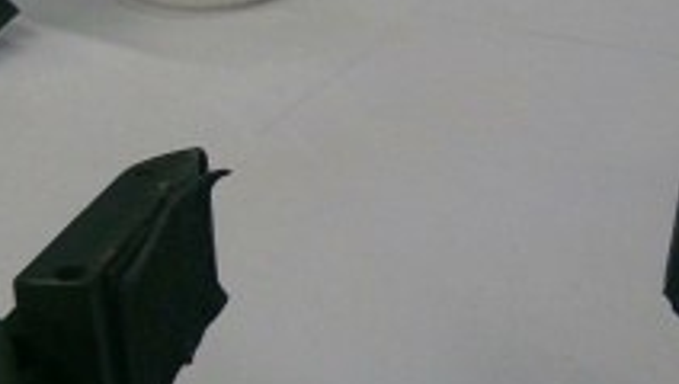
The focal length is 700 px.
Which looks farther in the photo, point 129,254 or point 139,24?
point 139,24

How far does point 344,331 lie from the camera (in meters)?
0.195

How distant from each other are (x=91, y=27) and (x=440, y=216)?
9.76 inches

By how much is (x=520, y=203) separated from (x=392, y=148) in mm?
56

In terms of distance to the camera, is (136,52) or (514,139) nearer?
(514,139)

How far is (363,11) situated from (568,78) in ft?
0.411

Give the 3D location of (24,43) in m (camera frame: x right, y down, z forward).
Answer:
(-0.164, -0.078, 0.372)

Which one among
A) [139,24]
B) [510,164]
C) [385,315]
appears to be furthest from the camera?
[139,24]

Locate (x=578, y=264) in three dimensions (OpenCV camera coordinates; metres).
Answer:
(0.072, 0.022, 0.206)

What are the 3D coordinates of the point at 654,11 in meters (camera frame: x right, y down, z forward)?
(0.163, -0.093, 0.345)

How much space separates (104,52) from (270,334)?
217 millimetres

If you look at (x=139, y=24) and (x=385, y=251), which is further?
(x=139, y=24)

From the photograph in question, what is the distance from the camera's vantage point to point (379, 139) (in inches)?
10.63

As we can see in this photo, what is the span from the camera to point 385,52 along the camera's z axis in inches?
13.03

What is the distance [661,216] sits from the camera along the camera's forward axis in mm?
220

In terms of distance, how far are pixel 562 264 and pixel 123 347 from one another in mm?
161

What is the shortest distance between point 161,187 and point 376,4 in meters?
0.310

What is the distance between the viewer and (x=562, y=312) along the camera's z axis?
192mm

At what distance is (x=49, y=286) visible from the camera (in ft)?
0.223

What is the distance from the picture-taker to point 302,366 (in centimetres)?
18.6

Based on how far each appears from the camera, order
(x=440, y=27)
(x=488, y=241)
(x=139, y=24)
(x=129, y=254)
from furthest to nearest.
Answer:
1. (x=139, y=24)
2. (x=440, y=27)
3. (x=488, y=241)
4. (x=129, y=254)

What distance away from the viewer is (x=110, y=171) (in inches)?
10.53

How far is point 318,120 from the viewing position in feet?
0.936
